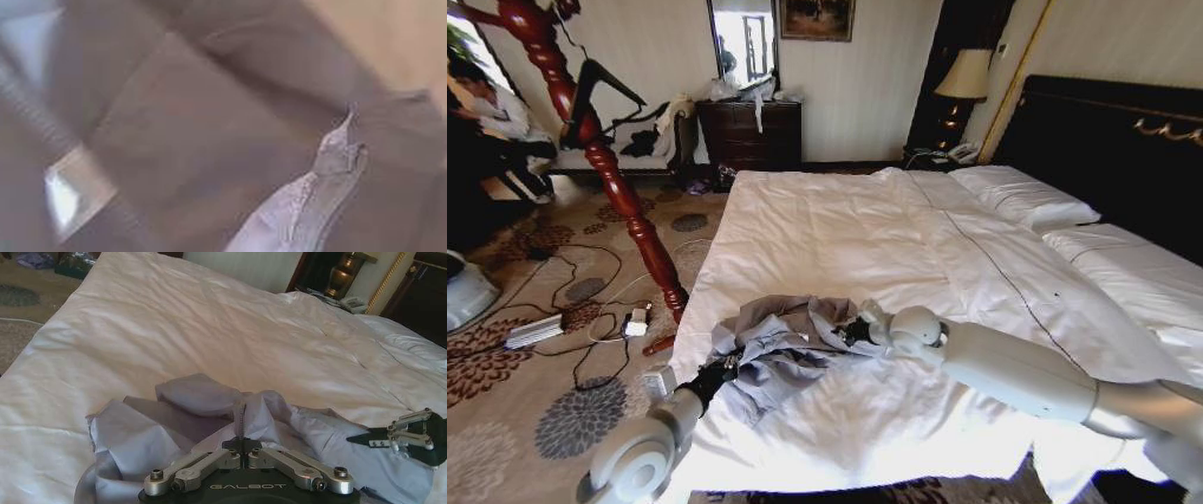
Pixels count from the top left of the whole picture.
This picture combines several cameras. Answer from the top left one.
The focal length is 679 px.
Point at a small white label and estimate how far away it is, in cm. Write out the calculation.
Pixel: (75, 197)
Edges: (52, 167), (90, 218)
Size in pixels = √((90 - 52)² + (218 - 167)²) = 64 px
Real size ≈ 2.6 cm
Distance from the camera = focal length × real size / size in pixels = 679 × 2.6 / 64 = 27.6 cm
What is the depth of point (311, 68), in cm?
39.8
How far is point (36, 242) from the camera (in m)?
0.266
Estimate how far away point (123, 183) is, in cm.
30.0
